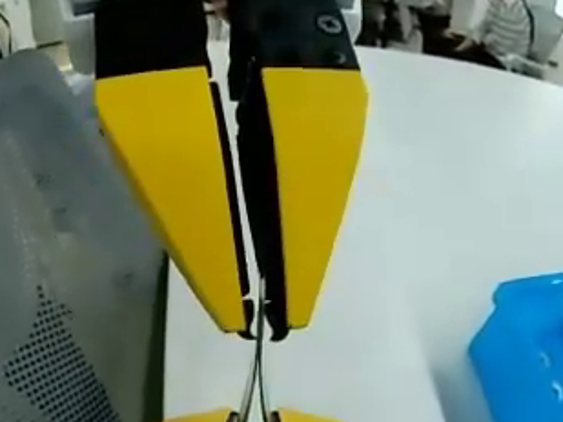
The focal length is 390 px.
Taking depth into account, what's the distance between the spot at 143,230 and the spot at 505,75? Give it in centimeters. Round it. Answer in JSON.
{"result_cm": 83}
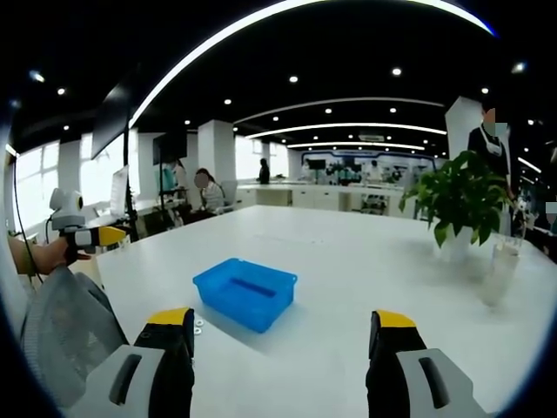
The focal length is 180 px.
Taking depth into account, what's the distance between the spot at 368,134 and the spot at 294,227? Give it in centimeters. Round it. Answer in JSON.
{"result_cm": 548}
